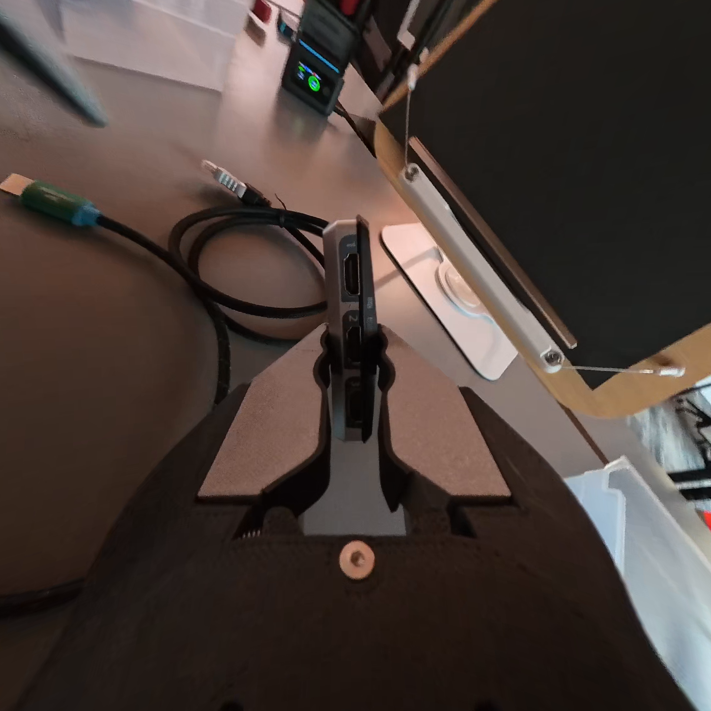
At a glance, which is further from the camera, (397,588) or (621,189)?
(621,189)

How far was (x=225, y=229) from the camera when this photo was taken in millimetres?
238

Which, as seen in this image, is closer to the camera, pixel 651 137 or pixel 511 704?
pixel 511 704

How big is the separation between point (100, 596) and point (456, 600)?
57 mm

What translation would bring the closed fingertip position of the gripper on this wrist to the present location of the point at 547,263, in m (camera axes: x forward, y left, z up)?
(0.082, -0.152, 0.059)

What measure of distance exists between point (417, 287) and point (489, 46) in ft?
0.658

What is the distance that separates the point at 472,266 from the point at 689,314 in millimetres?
154

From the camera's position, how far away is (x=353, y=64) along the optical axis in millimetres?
1572

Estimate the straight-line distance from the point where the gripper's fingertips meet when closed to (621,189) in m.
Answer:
0.236

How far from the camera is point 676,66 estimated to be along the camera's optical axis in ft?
0.698

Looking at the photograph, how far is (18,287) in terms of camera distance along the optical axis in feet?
0.492

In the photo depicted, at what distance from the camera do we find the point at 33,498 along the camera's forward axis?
0.396 feet

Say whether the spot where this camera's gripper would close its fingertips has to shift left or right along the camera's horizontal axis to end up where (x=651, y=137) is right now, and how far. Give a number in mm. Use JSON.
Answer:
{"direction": "right", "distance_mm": 215}

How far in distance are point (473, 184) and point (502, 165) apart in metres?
0.025

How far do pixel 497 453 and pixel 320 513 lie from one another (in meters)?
0.137

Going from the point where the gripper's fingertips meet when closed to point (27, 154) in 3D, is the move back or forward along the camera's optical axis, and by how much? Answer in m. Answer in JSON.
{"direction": "forward", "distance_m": 0.030}

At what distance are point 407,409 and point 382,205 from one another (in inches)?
15.09

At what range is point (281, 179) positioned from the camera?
1.013 ft

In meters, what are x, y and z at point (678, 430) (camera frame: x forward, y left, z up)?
(3.244, -3.518, -0.816)

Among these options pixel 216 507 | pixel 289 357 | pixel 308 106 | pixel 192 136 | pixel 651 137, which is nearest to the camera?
pixel 216 507

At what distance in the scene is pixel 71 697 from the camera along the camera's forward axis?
37 millimetres

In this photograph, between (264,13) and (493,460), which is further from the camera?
(264,13)

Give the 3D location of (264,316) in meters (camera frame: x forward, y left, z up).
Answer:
(0.205, 0.063, 0.027)

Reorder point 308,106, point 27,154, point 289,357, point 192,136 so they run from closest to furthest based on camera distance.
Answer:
1. point 289,357
2. point 27,154
3. point 192,136
4. point 308,106

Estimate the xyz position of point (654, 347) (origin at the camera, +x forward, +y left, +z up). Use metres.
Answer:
(0.222, -0.223, 0.006)

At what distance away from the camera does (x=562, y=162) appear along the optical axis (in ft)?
0.750

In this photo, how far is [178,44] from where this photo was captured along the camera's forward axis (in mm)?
264
